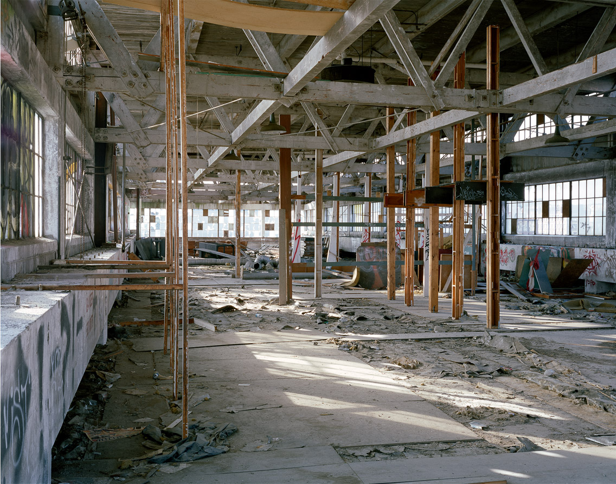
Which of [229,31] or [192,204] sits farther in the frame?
[192,204]

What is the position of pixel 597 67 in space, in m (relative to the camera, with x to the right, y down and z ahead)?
(3.87, -2.34, 7.08)

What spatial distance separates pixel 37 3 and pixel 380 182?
20319 millimetres

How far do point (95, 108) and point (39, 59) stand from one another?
6.42 metres

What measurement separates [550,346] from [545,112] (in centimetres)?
403

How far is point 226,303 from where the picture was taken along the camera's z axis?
43.9 ft

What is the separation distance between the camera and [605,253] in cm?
1659

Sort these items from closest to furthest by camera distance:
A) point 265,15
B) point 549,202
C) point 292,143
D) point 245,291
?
point 265,15
point 292,143
point 245,291
point 549,202

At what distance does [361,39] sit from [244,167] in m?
8.40

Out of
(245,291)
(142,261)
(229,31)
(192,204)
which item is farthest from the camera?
(192,204)

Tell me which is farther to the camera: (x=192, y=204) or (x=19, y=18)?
(x=192, y=204)

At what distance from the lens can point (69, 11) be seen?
7.09 metres

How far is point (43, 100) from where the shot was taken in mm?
6809

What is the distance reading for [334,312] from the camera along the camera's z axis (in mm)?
11898

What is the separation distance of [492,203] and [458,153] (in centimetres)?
189

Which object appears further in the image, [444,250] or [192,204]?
[192,204]

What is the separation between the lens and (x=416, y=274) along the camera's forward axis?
60.1ft

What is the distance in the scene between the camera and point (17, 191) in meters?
6.37

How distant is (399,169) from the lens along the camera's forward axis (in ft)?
60.0

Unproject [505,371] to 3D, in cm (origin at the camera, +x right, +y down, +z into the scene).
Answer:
(261, 172, 700)

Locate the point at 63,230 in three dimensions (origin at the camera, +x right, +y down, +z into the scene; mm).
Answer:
(-3714, -177, 8047)

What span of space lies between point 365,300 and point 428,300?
5.29ft

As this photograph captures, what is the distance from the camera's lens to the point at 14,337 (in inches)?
108
